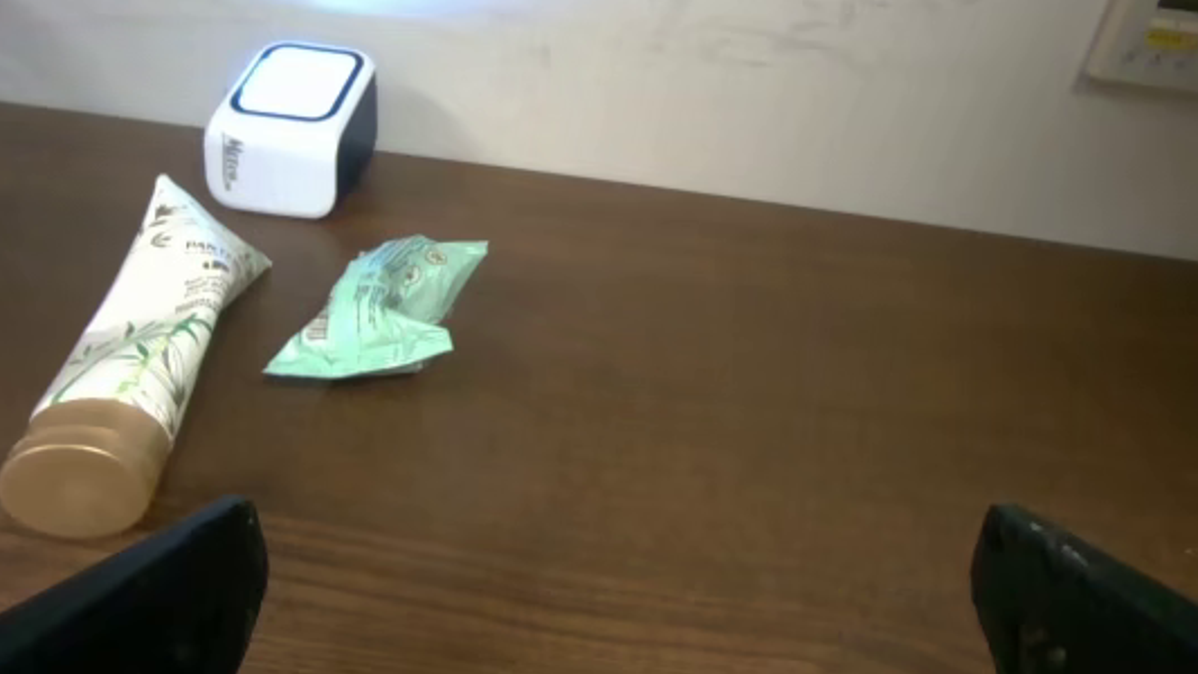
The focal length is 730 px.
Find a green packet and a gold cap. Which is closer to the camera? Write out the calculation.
Green packet: pixel (376, 333), depth ≈ 35.0 cm
Gold cap: pixel (86, 461), depth ≈ 26.4 cm
Compare the depths: 26.4 < 35.0
Closer: gold cap
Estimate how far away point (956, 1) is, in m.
0.533
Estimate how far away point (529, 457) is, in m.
0.337
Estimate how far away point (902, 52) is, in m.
0.555
